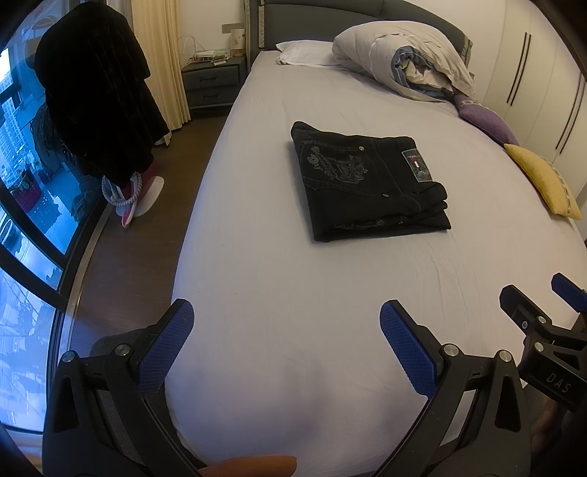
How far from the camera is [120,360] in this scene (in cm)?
5.5

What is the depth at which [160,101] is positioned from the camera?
1.167 m

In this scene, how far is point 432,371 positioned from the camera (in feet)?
0.190

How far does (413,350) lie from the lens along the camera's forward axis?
74 mm

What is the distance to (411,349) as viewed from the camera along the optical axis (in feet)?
0.249

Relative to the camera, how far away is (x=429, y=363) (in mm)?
61

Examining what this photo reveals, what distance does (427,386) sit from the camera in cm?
5.8
